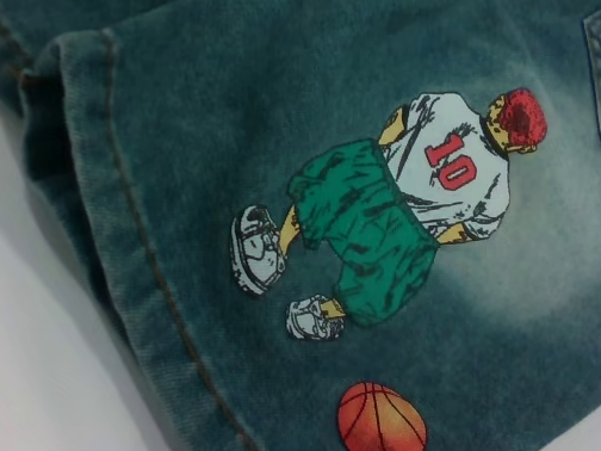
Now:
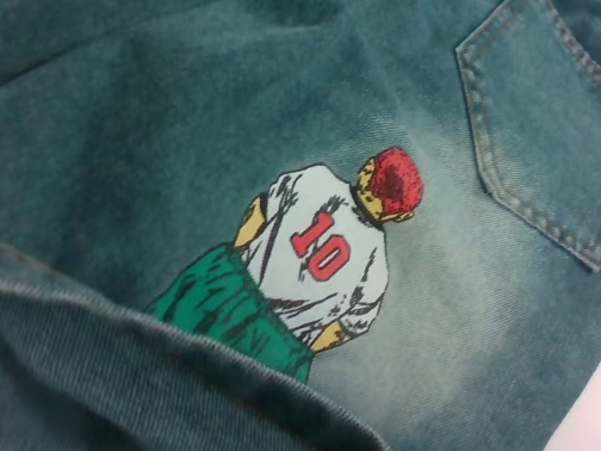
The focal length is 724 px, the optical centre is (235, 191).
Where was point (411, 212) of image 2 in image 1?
[535, 147]
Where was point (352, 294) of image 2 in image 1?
[475, 206]
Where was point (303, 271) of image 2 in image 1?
[434, 178]
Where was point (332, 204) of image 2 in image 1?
[463, 129]
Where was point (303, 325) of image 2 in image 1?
[431, 220]
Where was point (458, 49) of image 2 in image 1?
[586, 21]
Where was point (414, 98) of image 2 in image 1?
[542, 57]
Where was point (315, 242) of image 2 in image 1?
[446, 158]
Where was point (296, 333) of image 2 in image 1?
[424, 225]
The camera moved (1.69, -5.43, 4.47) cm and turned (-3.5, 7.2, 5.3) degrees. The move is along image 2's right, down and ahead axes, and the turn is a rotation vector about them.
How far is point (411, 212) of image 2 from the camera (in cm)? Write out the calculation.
Match in image 1: (535, 147)
Lens distortion: small
Corrected for the turn = (535, 147) rotated by (3.5, -7.2, -5.3) degrees = (428, 83)
Disparity in y = 83 - 212 = -129 px
Pixels from centre = 83 - 191 = -108 px
Depth = (focal length * move down - pixels from centre * move ahead) / disparity = (724 * (-5.43) - (-108) * 4.47) / (-129) = (-3931.32 - (-482.76)) / (-129) = -3448.56 / (-129) = 26.7 cm
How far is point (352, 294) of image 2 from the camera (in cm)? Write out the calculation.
Match in image 1: (475, 206)
Lens distortion: small
Corrected for the turn = (475, 206) rotated by (3.5, -7.2, -5.3) degrees = (376, 145)
Disparity in y = 145 - 294 = -149 px
Pixels from centre = 145 - 191 = -46 px
Depth = (focal length * move down - pixels from centre * move ahead) / disparity = (724 * (-5.43) - (-46) * 4.47) / (-149) = (-3931.32 - (-205.62)) / (-149) = -3725.7 / (-149) = 25.0 cm
